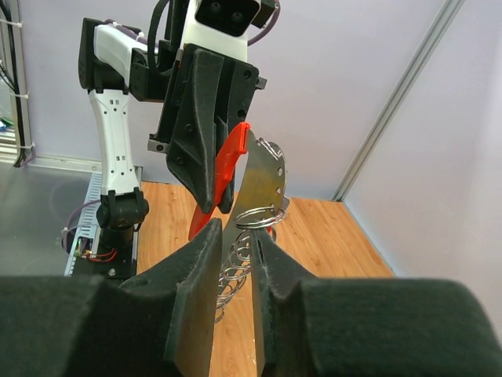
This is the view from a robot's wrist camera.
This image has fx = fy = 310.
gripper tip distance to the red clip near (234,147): 6.6 centimeters
